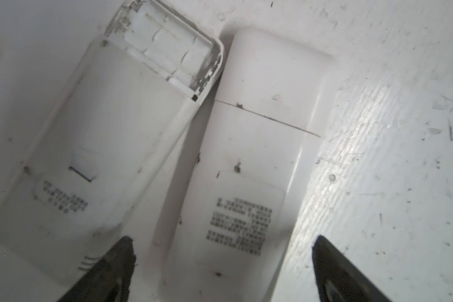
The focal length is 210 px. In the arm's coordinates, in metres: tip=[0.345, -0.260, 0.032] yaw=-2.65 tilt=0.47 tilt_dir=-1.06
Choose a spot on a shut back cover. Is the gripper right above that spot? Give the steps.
Shut back cover: at (247, 152)
Going straight down, the gripper lands at: (219, 244)
Error right in the picture ≈ 0.012 m
Error up in the picture ≈ 0.039 m
Picture right, in the arm's axes = (cos(yaw), sin(yaw)) = (cos(-2.65), sin(-2.65)) = (-0.882, -0.472)
Picture up, in the arm's axes = (-sin(yaw), cos(yaw)) = (0.472, -0.882)
Move = error right × picture right + error up × picture up = 0.012 × (-0.882, -0.472) + 0.039 × (0.472, -0.882) = (0.008, -0.040) m
New position = tip + move = (0.345, -0.260) + (0.008, -0.040) = (0.353, -0.300) m
Length of the move = √(0.008² + (-0.040)²) = 0.041 m
Lined up (within 0.02 m)? 0.041 ≥ 0.02, so no
